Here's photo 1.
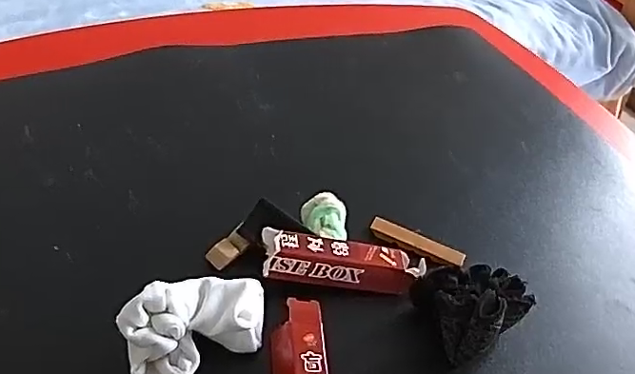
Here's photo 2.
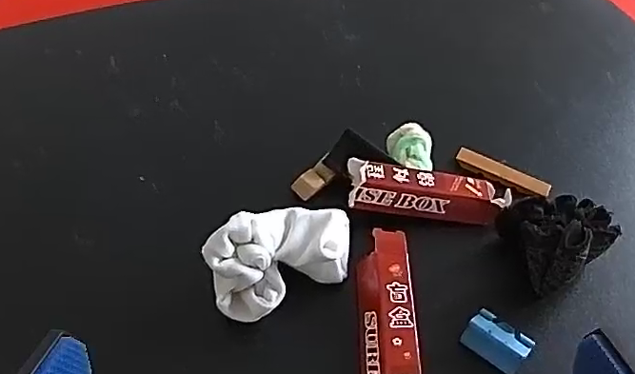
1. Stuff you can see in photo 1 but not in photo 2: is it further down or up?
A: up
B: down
A
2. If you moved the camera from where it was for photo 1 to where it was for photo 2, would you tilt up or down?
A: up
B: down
B
